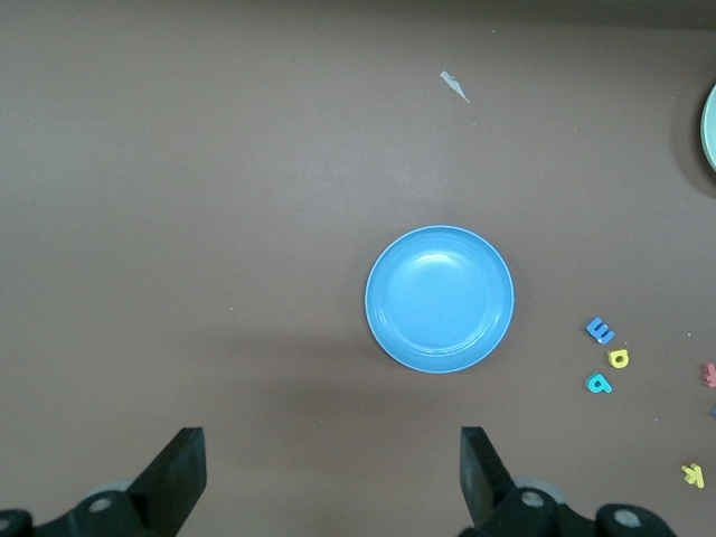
Which way, and how far, should the hand shift sideways to be centered on the blue plate @ (439, 290)? Give it in inches. No need to be exact. Answer in a sentence. -> Laterally, the blue plate @ (439, 290) lies away from the gripper tips by 5 in to the right.
How far should I advance the hand so its fingertips are level with the blue plate @ (439, 290)? Give it in inches. No need to be exact. Answer in a sentence. -> Along the gripper's pointing direction, the blue plate @ (439, 290) lies ahead of the fingertips by 17 in.
